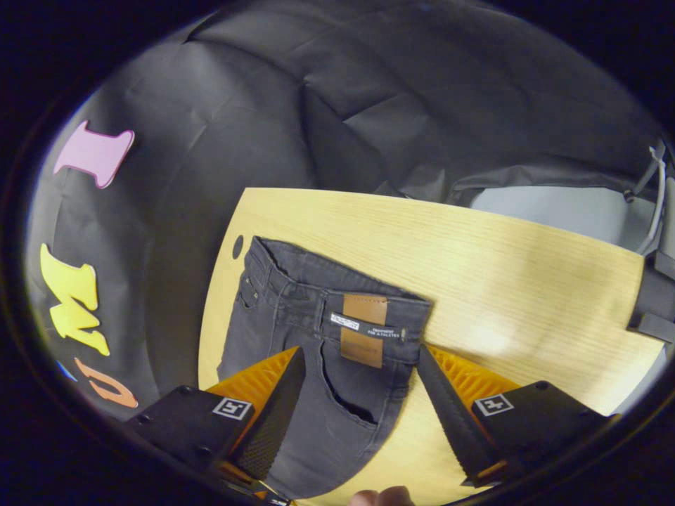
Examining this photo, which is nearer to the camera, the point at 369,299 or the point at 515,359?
the point at 515,359

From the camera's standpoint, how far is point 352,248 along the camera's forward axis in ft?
0.714

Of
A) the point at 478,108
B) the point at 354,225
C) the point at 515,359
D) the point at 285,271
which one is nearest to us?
the point at 515,359

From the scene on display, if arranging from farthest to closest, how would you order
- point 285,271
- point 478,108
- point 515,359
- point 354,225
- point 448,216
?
point 478,108, point 285,271, point 354,225, point 448,216, point 515,359

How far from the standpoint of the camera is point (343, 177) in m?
0.744

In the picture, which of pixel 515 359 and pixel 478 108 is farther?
pixel 478 108

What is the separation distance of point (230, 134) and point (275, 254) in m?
0.442

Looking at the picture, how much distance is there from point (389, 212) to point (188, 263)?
548mm

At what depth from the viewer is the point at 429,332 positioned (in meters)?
0.152

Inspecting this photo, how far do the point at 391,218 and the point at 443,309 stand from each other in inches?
3.99

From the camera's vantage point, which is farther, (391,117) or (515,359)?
(391,117)

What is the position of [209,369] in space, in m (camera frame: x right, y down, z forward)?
(-0.354, 0.345, 0.458)

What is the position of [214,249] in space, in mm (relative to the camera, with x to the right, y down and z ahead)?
(-339, -12, 554)

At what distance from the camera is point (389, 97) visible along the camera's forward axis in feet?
1.701

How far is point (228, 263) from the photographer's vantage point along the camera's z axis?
0.470m

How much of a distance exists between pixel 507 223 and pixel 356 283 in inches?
5.44

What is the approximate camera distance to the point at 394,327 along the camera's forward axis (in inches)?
6.13

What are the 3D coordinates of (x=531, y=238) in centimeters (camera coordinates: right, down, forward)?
(13.8, -1.3, 11.7)

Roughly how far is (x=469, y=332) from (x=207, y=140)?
0.654 meters

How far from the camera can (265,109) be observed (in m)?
0.477

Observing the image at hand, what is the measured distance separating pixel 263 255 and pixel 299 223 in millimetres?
75

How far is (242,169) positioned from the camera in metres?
0.527

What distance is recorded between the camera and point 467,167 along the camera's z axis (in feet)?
2.443
